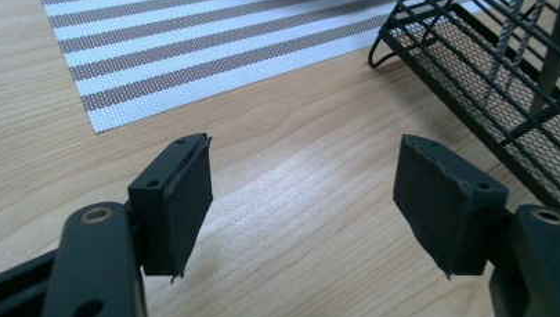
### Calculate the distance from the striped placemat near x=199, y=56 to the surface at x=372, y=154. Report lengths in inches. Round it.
5in

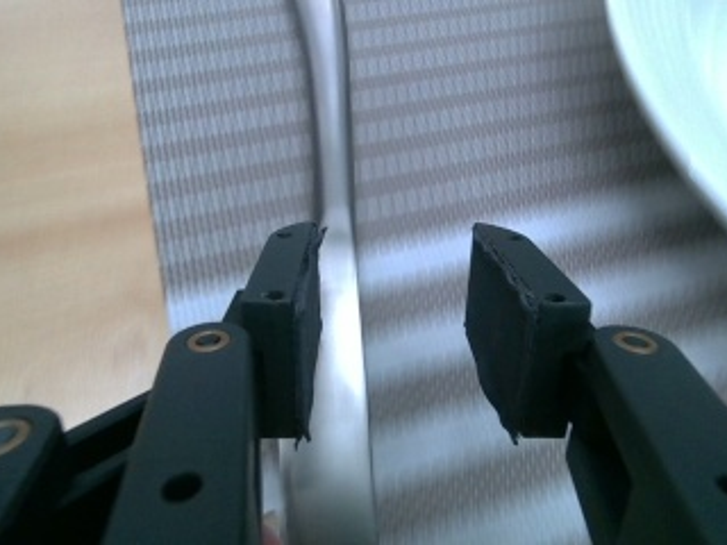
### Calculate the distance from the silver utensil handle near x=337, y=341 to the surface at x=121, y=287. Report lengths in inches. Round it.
2in

